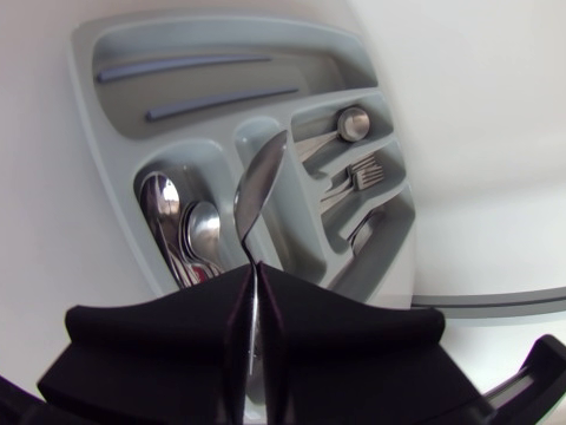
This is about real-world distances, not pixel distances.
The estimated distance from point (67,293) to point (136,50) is 15.8 centimetres.
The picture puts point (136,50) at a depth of 13.3 centimetres.
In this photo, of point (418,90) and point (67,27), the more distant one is point (418,90).
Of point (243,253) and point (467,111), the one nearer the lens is point (243,253).
